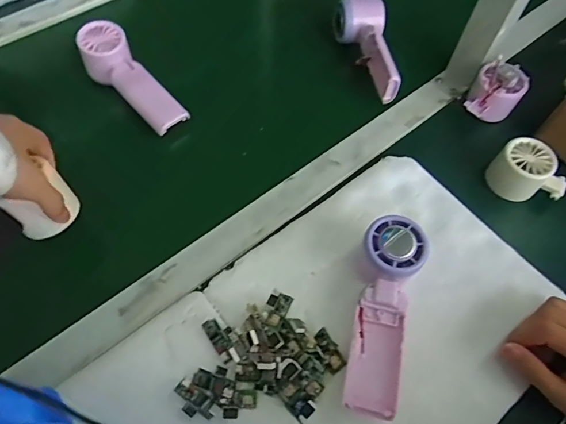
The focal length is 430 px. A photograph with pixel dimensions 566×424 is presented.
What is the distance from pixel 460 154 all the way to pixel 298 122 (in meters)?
0.234

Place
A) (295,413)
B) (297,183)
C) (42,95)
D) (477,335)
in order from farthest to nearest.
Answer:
(42,95), (297,183), (477,335), (295,413)

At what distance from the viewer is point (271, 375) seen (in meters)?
0.347

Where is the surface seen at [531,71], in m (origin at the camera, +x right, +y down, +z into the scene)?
(0.290, -0.164, 0.505)

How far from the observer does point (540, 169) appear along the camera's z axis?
45.0 centimetres

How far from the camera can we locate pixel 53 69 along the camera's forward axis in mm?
885

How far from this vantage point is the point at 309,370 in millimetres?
347

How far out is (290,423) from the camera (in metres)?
0.351

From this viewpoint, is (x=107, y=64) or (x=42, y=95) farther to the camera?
(x=42, y=95)

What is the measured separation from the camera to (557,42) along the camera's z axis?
0.602 meters

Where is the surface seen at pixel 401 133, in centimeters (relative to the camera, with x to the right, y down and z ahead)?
(14.3, -9.5, 52.1)

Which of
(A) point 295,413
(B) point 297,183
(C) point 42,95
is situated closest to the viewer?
(A) point 295,413

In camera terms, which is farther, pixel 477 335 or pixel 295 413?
pixel 477 335

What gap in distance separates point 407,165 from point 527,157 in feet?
0.400

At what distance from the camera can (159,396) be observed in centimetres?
34.8

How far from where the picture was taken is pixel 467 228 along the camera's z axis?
1.455 feet

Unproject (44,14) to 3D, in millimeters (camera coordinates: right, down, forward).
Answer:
(-331, -274, 597)

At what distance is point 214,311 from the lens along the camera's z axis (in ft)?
1.292

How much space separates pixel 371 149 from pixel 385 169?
0.135ft

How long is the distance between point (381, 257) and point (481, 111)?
0.260 meters

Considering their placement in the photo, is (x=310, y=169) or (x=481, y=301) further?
(x=310, y=169)

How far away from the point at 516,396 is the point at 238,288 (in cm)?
25.7

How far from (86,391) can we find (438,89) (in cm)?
51.0
